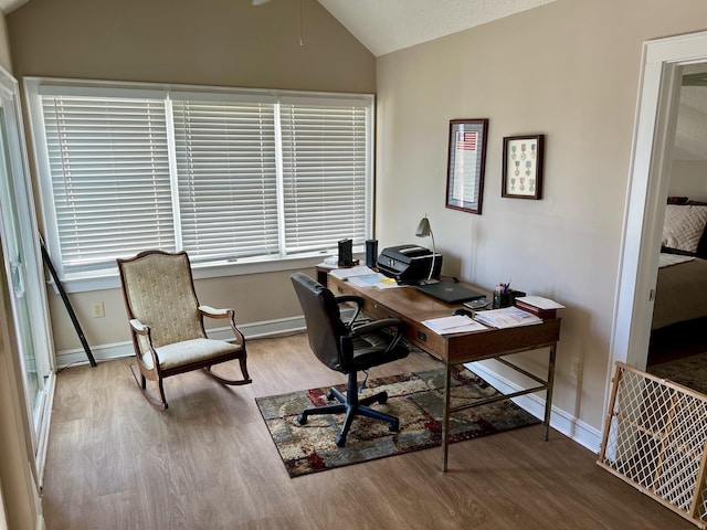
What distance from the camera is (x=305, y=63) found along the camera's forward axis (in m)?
4.24

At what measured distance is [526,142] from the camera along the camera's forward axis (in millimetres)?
2988

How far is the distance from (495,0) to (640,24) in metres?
0.94

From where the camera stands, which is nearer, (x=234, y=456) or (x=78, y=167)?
(x=234, y=456)

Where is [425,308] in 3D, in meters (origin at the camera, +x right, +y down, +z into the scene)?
(0.41, 0.25, 2.90)

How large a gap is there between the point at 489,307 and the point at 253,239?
2.24 metres

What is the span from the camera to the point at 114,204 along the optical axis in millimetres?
3812

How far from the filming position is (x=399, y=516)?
7.52ft

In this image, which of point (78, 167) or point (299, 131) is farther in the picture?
point (299, 131)

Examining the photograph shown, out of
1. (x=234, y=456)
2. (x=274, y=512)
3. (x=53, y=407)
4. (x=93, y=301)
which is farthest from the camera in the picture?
(x=93, y=301)

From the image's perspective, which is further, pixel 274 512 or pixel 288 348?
pixel 288 348

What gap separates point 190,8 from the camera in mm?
3777

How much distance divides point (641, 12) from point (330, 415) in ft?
8.73

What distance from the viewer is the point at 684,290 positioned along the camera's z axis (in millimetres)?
3996

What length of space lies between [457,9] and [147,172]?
2.51 metres

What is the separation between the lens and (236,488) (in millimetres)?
2484

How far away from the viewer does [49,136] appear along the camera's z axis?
3.55m

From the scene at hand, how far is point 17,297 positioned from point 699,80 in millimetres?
5227

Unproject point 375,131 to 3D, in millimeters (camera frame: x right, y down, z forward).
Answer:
(197, -1219, 4660)

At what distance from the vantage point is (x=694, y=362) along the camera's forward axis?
3.84 meters

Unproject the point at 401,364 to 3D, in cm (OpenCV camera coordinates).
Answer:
(37, 77, 392)

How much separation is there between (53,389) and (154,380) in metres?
0.85

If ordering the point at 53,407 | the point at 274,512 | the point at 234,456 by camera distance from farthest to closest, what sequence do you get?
the point at 53,407 > the point at 234,456 > the point at 274,512
